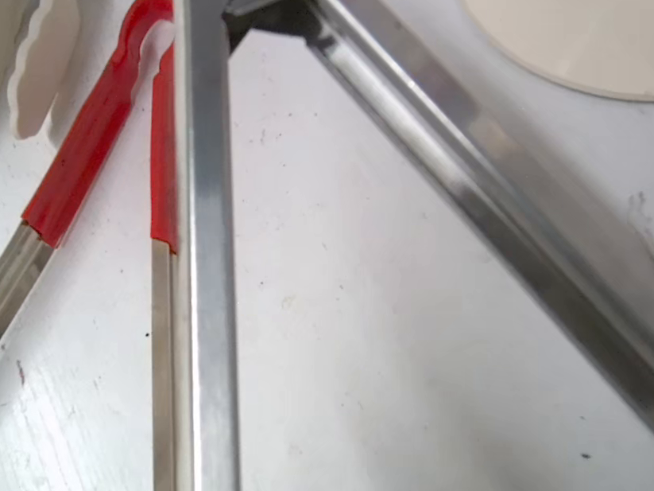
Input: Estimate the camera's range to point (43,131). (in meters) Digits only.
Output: 0.231
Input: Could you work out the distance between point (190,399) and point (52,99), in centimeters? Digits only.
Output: 19.8
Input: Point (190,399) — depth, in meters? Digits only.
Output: 0.082
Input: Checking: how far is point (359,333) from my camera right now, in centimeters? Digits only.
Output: 19.6
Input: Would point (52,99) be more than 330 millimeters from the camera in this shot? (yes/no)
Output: no
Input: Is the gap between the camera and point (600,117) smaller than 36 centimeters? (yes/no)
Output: yes
